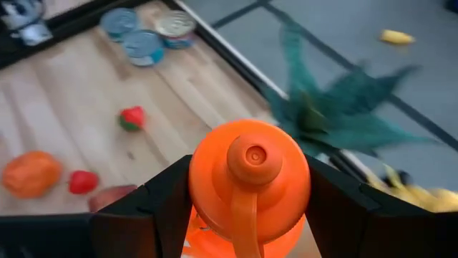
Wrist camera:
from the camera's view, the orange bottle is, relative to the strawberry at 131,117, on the right.
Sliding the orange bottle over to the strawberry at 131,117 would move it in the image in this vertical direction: up.
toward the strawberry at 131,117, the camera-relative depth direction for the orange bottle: farther
